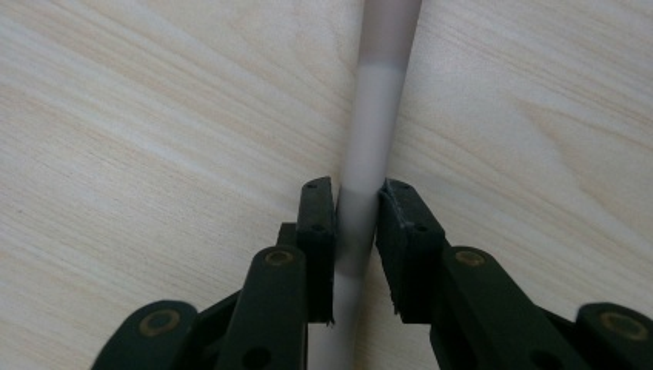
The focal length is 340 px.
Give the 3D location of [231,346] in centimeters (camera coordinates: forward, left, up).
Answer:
(4.8, 1.4, -2.3)

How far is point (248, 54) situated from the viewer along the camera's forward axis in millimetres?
112

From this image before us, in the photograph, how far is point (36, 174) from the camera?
11.8 centimetres

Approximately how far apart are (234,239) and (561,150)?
11.6 cm

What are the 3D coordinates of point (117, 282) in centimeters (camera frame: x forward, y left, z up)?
(12.1, 7.6, -3.6)

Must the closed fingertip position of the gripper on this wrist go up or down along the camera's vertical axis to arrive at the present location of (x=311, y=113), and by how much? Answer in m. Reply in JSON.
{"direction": "up", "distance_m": 0.031}

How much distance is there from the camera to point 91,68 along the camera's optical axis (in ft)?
0.373

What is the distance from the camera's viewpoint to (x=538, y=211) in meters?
0.114

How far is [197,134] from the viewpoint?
115 millimetres

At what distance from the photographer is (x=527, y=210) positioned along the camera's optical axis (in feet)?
0.374

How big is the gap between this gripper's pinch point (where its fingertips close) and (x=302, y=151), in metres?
0.024

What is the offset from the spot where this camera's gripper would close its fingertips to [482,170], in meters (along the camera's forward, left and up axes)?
(0.001, -0.044, 0.011)

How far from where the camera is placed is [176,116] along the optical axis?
0.375ft

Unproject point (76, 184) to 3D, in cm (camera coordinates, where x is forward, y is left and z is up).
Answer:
(11.8, 8.9, 0.0)

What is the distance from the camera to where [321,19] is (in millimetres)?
110

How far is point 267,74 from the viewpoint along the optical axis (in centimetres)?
11.2

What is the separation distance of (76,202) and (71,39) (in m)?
0.056

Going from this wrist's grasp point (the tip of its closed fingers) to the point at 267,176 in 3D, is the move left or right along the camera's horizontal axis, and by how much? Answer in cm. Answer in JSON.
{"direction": "left", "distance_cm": 2.9}

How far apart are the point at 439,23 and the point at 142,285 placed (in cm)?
13.7

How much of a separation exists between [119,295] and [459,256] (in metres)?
0.118

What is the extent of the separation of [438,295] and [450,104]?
6.7cm
